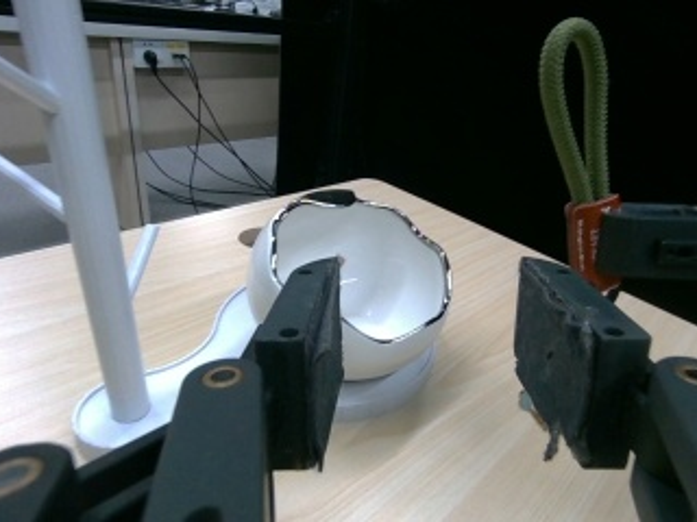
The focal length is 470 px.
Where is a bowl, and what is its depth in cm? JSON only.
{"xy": [397, 281], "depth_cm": 36.4}
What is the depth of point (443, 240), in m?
0.56
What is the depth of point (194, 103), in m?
1.62
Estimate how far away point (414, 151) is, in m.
1.39
